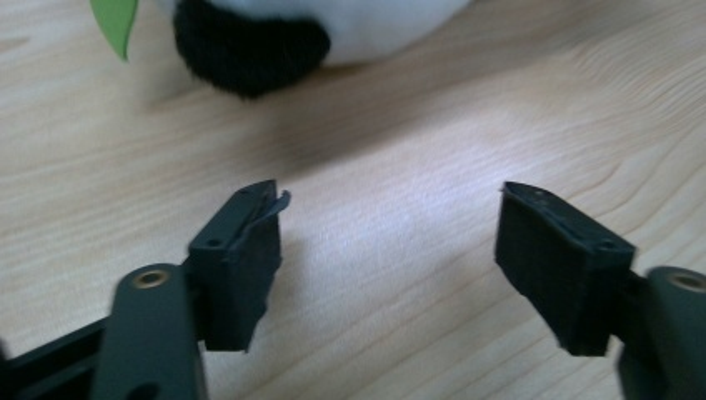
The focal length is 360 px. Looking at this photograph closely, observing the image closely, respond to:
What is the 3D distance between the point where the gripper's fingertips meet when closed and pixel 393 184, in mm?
19

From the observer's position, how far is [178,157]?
12.7 centimetres

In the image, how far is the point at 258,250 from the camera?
7.6 centimetres

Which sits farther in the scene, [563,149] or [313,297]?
[563,149]

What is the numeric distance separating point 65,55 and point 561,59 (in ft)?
0.664

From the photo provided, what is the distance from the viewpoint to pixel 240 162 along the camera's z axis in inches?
5.01

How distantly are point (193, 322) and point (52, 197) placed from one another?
101 millimetres

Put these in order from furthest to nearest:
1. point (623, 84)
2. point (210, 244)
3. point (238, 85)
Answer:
point (623, 84) > point (238, 85) > point (210, 244)

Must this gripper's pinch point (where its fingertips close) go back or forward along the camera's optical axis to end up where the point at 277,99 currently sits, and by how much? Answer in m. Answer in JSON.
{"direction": "forward", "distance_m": 0.025}

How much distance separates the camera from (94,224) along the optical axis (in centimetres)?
11.6

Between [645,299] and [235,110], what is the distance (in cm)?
13.0

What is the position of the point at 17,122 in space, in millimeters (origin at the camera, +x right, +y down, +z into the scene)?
(-121, -28, 129)

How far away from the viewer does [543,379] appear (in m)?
0.103

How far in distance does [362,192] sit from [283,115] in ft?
0.140

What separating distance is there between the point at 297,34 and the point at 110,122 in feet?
0.267

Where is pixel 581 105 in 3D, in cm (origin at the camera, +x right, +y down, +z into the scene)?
(9.1, -3.8, 14.3)

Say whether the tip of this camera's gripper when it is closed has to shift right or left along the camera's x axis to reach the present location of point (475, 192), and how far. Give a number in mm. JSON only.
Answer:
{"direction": "right", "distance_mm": 33}

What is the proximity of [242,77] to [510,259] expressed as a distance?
86 mm

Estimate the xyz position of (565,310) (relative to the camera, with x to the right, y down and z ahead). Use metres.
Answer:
(0.042, 0.022, 0.071)

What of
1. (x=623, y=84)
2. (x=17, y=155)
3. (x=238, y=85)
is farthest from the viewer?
(x=623, y=84)

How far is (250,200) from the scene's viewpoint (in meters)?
0.082

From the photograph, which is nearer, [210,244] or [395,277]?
[210,244]

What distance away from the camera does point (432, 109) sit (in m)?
0.139

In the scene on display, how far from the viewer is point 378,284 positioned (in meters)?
0.113

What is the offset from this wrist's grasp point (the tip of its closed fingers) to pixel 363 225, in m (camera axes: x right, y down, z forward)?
(-0.006, 0.001, 0.006)

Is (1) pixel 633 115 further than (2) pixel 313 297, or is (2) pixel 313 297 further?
(1) pixel 633 115

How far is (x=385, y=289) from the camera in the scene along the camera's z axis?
112 millimetres
